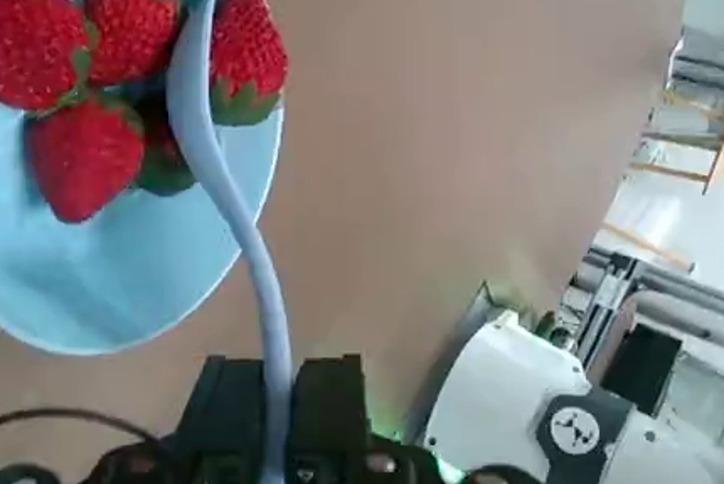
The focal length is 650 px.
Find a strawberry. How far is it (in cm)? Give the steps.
Location: (86, 149)
Opposite edges: (36, 179), (141, 135)
Span in pixels = sqrt((141 - 36)^2 + (179 - 135)^2) = 114 px
True span: about 3.2 cm
Distance from the camera = focal length * true span / span in pixels = 650 * 3.2 / 114 = 18.2 cm
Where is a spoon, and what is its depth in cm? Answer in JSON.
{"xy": [191, 64], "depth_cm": 17.8}
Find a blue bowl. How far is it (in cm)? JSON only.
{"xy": [96, 285], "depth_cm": 20.3}
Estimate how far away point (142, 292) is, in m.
0.205
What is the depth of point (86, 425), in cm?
26.0
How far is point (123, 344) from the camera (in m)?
0.186
